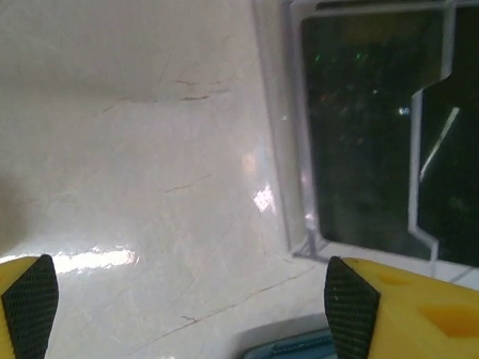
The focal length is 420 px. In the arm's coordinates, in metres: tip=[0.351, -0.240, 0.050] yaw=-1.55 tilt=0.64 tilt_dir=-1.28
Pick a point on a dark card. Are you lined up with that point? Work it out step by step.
Dark card: at (365, 130)
Where the gripper would land, going straight down: (124, 221)
Error right in the image ≈ 0.063 m
Error up in the image ≈ 0.023 m
Image right, in the arm's axes = (cos(yaw), sin(yaw)) = (cos(-1.55), sin(-1.55)) = (0.021, -1.000)
Image up, in the arm's axes = (-sin(yaw), cos(yaw)) = (1.000, 0.021)
Move = error right × image right + error up × image up = 0.063 × (0.021, -1.000) + 0.023 × (1.000, 0.021) = (0.024, -0.063) m
Target = tip + move = (0.351, -0.240) + (0.024, -0.063) = (0.375, -0.303) m
Distance to move = √(0.024² + (-0.063)²) = 0.067 m
Lined up (within 0.02 m)? 0.067 ≥ 0.02, so no
